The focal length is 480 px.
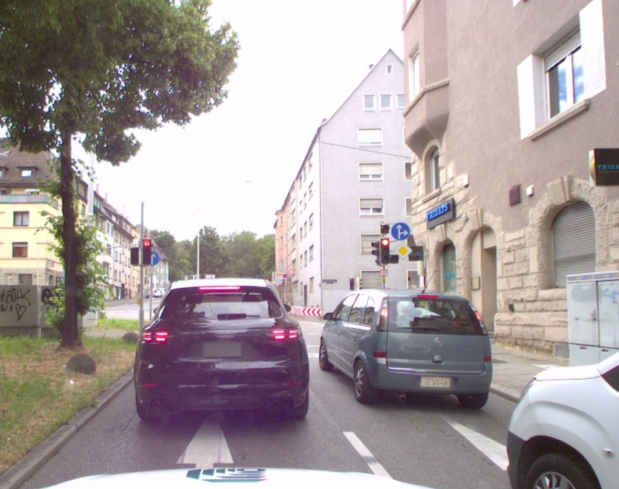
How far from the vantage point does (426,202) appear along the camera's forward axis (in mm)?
18022

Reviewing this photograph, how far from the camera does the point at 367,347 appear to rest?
21.8ft

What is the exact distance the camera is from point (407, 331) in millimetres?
6473

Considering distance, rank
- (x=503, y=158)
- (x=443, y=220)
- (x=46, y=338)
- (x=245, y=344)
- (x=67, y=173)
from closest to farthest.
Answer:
(x=245, y=344), (x=67, y=173), (x=46, y=338), (x=503, y=158), (x=443, y=220)

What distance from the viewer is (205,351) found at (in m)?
4.82

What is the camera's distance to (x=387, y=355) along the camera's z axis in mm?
6460

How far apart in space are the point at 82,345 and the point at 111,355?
2.48ft

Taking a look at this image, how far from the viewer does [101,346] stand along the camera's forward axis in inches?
396

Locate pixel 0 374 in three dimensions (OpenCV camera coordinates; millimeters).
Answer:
(-4362, 1796, 6070)

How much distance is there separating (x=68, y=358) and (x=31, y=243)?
41.3 metres

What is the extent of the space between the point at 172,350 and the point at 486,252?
1152 cm

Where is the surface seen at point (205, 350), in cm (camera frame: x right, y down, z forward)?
(-107, 107, 478)

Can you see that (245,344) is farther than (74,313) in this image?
No

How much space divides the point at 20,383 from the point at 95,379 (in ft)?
3.47

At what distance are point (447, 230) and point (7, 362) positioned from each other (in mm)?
13116

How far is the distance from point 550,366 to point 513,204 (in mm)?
10309

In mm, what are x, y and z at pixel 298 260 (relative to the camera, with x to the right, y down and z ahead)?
(-1465, 1679, 50876)

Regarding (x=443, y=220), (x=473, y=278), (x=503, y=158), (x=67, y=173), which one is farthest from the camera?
(x=443, y=220)

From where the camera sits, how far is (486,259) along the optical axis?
14.6 metres

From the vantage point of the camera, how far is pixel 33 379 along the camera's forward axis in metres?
6.30

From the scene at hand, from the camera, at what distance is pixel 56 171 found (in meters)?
9.30

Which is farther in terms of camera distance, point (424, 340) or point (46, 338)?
point (46, 338)
